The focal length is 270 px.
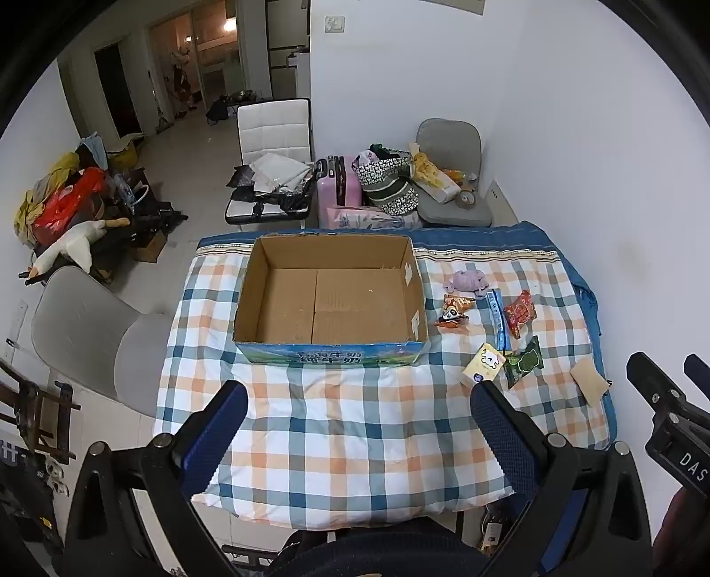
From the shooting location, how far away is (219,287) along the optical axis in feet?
1.935

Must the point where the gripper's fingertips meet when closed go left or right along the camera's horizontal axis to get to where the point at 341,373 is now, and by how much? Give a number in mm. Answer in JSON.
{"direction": "left", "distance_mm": 30}

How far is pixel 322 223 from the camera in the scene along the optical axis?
1.393 m

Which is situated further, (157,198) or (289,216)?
(157,198)

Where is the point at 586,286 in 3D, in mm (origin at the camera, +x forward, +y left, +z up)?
(636, -725, 50)

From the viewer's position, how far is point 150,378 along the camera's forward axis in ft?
2.445

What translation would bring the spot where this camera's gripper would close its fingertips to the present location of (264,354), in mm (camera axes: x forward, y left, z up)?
(329, 167, -59)

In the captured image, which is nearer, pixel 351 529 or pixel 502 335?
pixel 351 529

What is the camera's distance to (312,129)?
1236mm

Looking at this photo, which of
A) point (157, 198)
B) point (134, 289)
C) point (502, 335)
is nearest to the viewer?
point (502, 335)

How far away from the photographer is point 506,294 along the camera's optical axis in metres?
0.612

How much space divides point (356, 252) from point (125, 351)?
0.989 m

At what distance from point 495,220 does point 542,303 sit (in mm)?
796

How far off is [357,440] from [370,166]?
1119 mm

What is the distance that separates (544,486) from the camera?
49 millimetres

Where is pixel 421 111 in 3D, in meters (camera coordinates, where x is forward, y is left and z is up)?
(1.126, -0.327, 0.986)

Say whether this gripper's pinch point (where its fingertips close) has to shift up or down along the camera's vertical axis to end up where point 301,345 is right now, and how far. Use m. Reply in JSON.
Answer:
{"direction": "down", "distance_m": 0.034}

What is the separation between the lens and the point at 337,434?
1.448 ft

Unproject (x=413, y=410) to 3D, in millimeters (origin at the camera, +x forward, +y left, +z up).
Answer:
(480, -106, -204)

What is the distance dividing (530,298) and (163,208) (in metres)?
2.156

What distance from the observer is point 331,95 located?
1.063 metres

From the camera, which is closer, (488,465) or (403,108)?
(488,465)

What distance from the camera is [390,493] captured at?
39.6 cm

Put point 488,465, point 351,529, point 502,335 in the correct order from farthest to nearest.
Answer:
point 502,335 → point 488,465 → point 351,529

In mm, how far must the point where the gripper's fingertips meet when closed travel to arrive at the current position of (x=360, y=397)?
381

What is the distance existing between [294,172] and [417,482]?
1.338 metres

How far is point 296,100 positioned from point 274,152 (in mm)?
319
